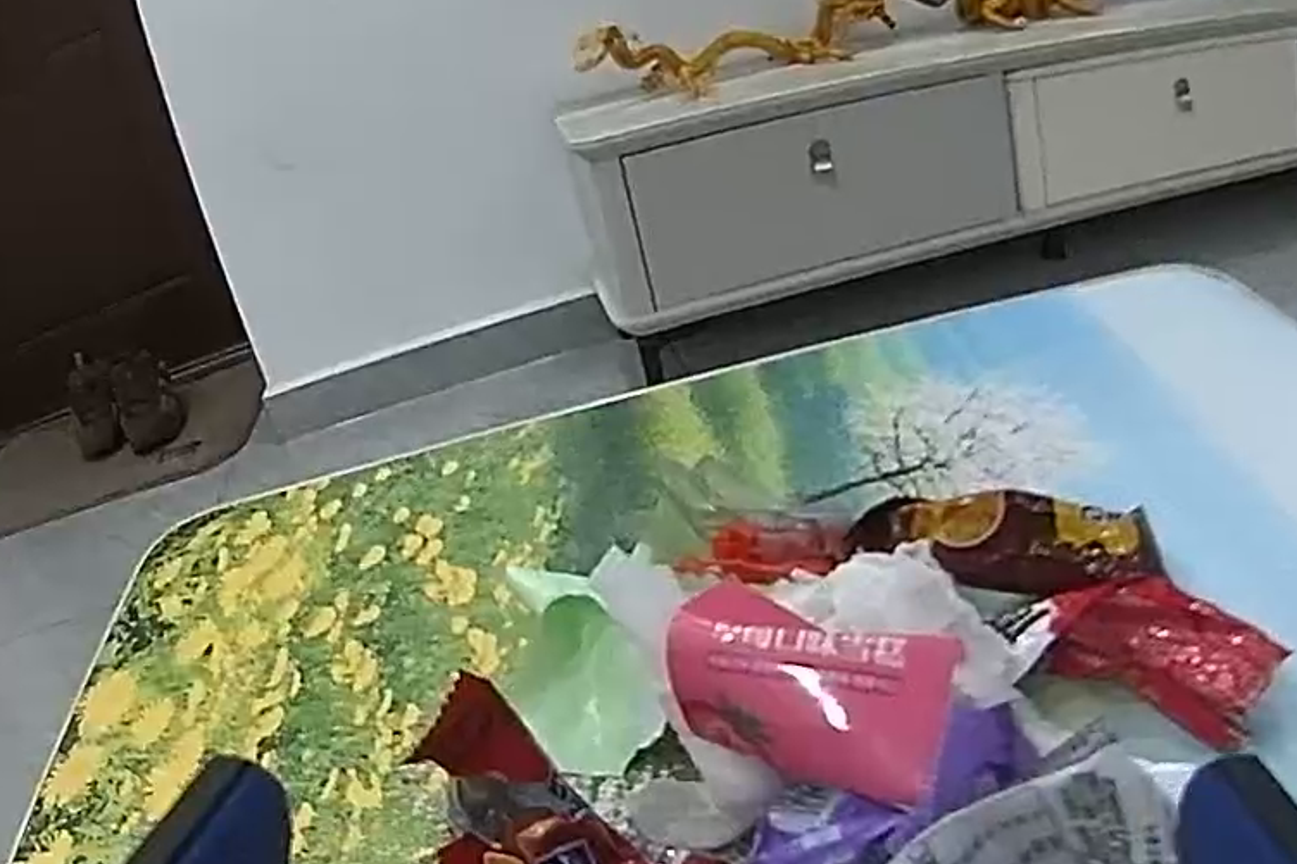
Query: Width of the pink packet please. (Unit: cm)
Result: About 4.1 cm.
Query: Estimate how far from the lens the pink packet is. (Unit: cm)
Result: About 25.3 cm.
